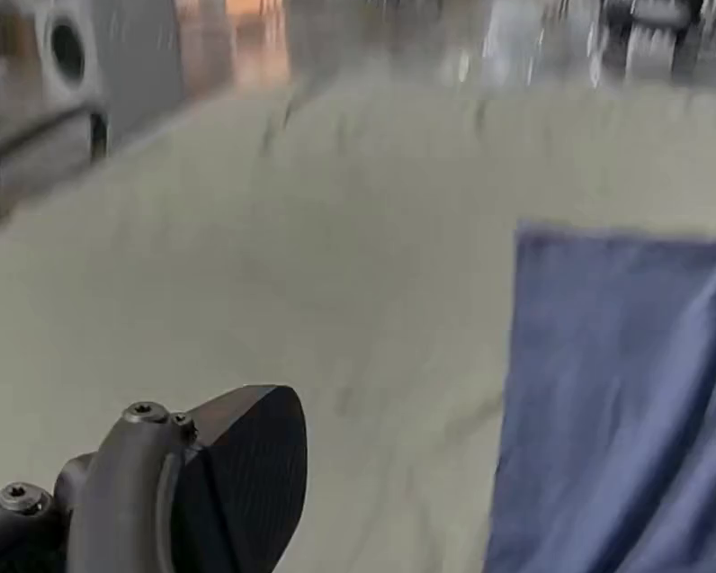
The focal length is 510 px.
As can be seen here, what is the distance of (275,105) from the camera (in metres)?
1.063

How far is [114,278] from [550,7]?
573.5 cm

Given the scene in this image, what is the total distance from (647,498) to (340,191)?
532 millimetres

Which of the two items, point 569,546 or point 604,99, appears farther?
point 604,99

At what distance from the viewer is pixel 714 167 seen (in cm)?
60.5

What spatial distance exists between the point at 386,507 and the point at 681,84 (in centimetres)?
316.1

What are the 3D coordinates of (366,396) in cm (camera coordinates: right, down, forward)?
(0.4, 8.7, 40.9)

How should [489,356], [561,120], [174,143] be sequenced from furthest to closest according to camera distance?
[174,143], [561,120], [489,356]

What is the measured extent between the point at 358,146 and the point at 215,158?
0.821 feet

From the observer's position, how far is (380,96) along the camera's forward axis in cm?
102.9

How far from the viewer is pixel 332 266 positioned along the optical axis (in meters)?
0.555

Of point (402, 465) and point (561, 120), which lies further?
point (561, 120)

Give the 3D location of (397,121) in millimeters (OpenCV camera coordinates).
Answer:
(64, -294, 891)

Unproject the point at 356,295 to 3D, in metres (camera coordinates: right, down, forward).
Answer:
(-0.002, 0.009, 0.513)

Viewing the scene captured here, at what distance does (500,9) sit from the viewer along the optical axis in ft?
16.264

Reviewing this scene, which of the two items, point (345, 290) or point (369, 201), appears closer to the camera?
point (345, 290)

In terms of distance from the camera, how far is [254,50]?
14.486ft

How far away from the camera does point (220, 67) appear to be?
13.011 ft

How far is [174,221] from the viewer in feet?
2.253

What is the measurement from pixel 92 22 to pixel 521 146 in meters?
2.160

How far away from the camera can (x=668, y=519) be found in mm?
269

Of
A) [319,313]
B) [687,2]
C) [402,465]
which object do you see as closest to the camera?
[402,465]

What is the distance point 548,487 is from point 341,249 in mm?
348
